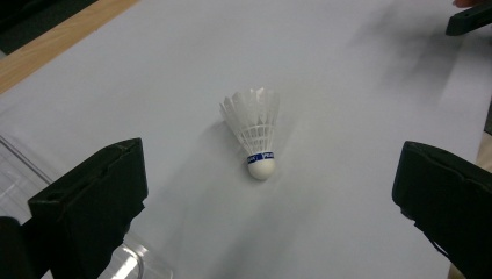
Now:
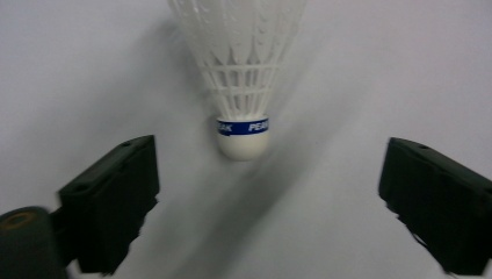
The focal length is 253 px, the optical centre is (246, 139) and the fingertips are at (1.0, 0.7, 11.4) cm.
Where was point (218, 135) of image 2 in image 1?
[248, 164]
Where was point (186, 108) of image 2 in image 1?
[229, 161]
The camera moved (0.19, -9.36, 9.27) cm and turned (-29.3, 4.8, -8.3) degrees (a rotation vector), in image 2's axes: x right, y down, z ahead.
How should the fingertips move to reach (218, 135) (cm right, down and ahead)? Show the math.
In image 1: (248, 164)
Lens distortion: small
Corrected for the turn = (248, 164) rotated by (29.3, -4.8, 8.3) degrees = (232, 27)
Disparity in y = 27 − 135 = -108 px
Pixels from centre = 27 − 139 = -112 px
Depth = (focal length × move down − pixels from centre × move ahead) / disparity = (253 × (-9.36) − (-112) × 9.27) / (-108) = (-2368.08 − (-1038.24)) / (-108) = -1329.84 / (-108) = 12.3 cm
Right of the camera = (x − centre x) × depth / focal length = (218 − 246) × 12.3 / 253 = -1.4 cm
Down from the camera = (y − centre y) × depth / focal length = (135 − 139) × 12.3 / 253 = -0.2 cm
From the fingertips = (right, down, depth) − fingertips = (-1.4, -0.2, 12.3) − (1.0, 0.7, 11.4) = (-2.4, -0.9, 0.9) cm
Between the fingers? maybe
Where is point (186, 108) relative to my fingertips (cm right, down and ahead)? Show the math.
In image 1: (229, 161)
Lens distortion: small
Corrected for the turn = (229, 161) rotated by (29.3, -4.8, 8.3) degrees = (211, 20)
Disparity in y = 20 − 108 = -88 px
Pixels from centre = 20 − 139 = -119 px
Depth = (focal length × move down − pixels from centre × move ahead) / disparity = (253 × (-9.36) − (-119) × 9.27) / (-88) = (-2368.08 − (-1103.13)) / (-88) = -1264.95 / (-88) = 14.4 cm
Right of the camera = (x − centre x) × depth / focal length = (186 − 246) × 14.4 / 253 = -3.4 cm
Down from the camera = (y − centre y) × depth / focal length = (108 − 139) × 14.4 / 253 = -1.8 cm
From the fingertips = (right, down, depth) − fingertips = (-3.4, -1.8, 14.4) − (1.0, 0.7, 11.4) = (-4.4, -2.5, 3.0) cm
Between the fingers? no
